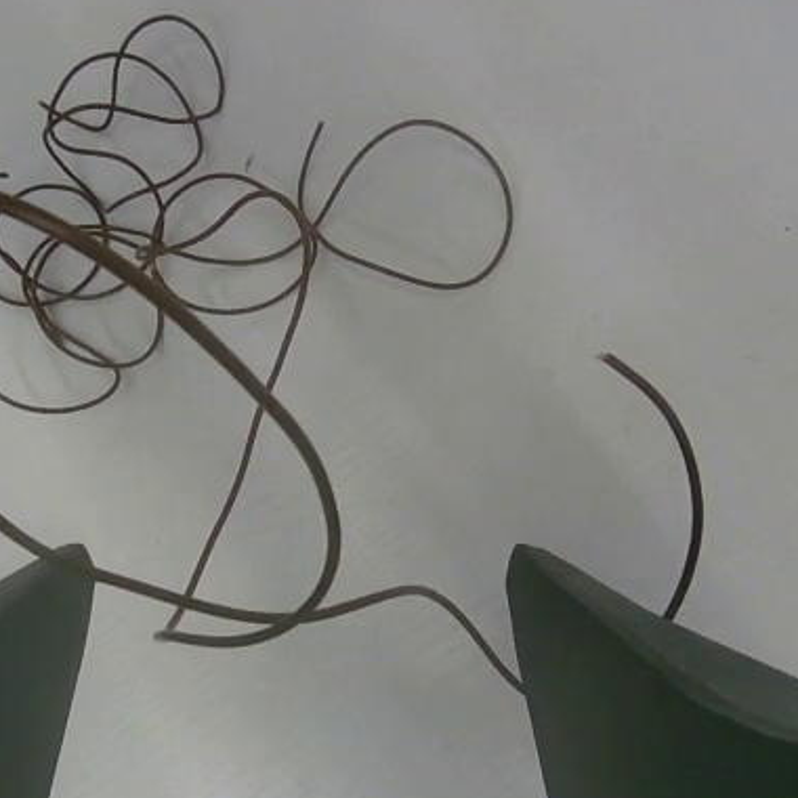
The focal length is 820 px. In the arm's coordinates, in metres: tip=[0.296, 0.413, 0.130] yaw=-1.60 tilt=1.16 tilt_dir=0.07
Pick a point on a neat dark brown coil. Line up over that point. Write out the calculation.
Neat dark brown coil: at (133, 229)
Where the gripper would land: (379, 631)
Gap right in the picture ≈ -0.089 m
Gap up in the picture ≈ 0.152 m
Picture right, in the arm's axes = (cos(yaw), sin(yaw)) = (cos(-1.60), sin(-1.60)) = (-0.029, -1.000)
Picture up, in the arm's axes = (-sin(yaw), cos(yaw)) = (1.000, -0.029)
Move = gap right · picture right + gap up · picture up = -0.089 · (-0.029, -1.000) + 0.152 · (1.000, -0.029) = (0.155, 0.085) m
New position = tip + move = (0.296, 0.413) + (0.155, 0.085) = (0.451, 0.498) m
Distance to move = √(0.155² + 0.085²) = 0.177 m
Lined up before moving (within 0.02 m)? 0.177 ≥ 0.02, so no
